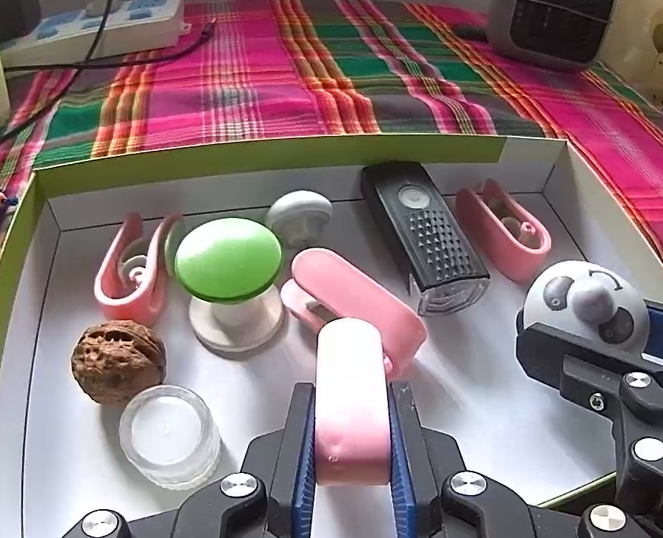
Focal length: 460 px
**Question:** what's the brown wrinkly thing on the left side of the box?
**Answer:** that's a walnut.

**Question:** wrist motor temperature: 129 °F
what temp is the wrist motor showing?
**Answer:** 129 °F

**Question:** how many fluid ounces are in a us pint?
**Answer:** there are 16 fluid ounces in a us pint.

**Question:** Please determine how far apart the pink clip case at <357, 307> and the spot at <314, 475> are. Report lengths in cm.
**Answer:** approximately 5.5 cm

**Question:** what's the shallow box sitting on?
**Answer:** it's sitting on a colorful striped and checked cloth.

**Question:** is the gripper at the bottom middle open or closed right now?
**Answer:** it's closed around a rounded pink object.

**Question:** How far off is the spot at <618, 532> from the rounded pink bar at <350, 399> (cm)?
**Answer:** approximately 6.7 cm

